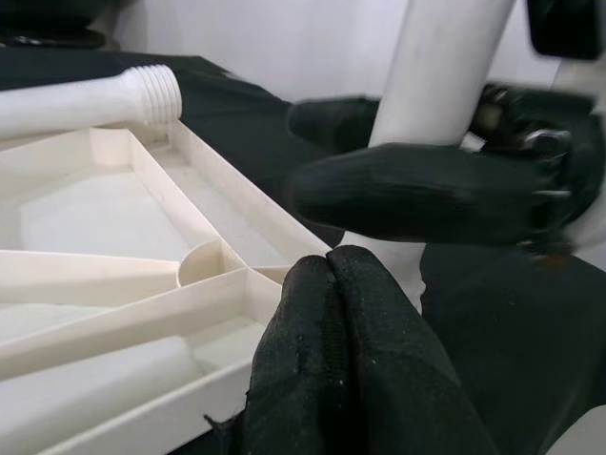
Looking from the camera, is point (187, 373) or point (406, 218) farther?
point (187, 373)

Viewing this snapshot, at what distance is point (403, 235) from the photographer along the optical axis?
0.12 m

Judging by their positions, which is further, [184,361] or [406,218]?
[184,361]

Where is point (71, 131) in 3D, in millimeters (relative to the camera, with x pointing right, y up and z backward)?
(-195, 81, -330)

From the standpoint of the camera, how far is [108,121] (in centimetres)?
34.5

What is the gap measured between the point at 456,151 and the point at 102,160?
31.1cm

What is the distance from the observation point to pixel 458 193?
0.11 meters

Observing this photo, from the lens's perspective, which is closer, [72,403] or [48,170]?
[72,403]

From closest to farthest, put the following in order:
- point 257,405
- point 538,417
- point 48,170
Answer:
point 257,405
point 538,417
point 48,170

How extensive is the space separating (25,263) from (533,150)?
9.34 inches

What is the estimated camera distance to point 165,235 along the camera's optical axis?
264 millimetres

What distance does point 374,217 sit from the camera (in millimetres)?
111

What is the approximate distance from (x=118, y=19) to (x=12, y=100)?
0.91 meters

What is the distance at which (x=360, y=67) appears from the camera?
0.55m

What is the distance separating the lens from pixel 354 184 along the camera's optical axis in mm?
109

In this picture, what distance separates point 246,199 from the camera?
12.52 inches

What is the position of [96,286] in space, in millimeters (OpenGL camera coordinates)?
(-111, -32, -212)

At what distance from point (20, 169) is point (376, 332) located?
1.054 feet

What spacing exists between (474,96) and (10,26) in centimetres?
108.5

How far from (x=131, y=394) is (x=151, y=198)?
0.600 ft

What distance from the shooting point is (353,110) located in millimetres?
162

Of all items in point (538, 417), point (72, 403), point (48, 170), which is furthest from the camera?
point (48, 170)

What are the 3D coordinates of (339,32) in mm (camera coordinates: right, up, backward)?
(54, 282, -561)
